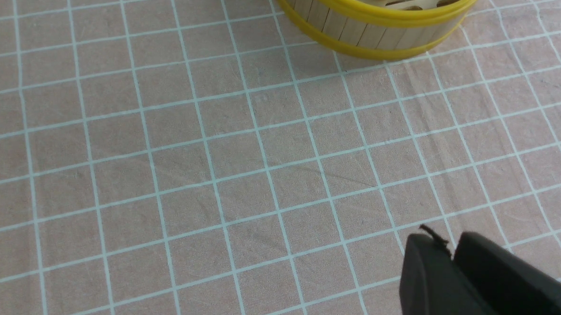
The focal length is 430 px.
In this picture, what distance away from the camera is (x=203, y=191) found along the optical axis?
1.222 ft

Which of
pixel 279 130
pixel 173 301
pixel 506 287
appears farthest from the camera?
pixel 279 130

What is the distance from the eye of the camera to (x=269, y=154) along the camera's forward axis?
39.2cm

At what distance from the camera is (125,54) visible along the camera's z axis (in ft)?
1.340

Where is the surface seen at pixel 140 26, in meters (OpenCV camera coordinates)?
(-0.137, -0.129, 0.422)

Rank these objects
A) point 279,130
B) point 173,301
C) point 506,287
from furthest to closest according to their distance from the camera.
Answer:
point 279,130, point 173,301, point 506,287

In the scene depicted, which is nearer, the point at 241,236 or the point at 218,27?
the point at 241,236

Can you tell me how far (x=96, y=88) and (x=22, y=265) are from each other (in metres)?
0.162

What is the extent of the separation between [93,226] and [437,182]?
30.9cm

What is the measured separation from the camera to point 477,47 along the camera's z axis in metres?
0.475

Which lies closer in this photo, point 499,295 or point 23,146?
point 499,295

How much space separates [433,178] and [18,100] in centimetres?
38.5

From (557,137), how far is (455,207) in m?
0.149

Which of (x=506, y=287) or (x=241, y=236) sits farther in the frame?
(x=241, y=236)

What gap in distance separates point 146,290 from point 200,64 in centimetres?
21.3

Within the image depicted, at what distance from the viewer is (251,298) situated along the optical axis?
0.347 meters

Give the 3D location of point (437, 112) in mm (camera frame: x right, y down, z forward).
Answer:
(159, -46, 436)

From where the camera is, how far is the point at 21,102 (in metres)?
0.379

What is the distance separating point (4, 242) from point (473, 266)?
0.357 metres

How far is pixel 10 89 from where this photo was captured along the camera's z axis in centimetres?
38.2

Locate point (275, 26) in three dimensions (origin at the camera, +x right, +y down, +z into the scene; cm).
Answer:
(-0.5, -13.5, 44.2)

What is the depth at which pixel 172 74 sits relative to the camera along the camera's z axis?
408 millimetres

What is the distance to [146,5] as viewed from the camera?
43.1 centimetres
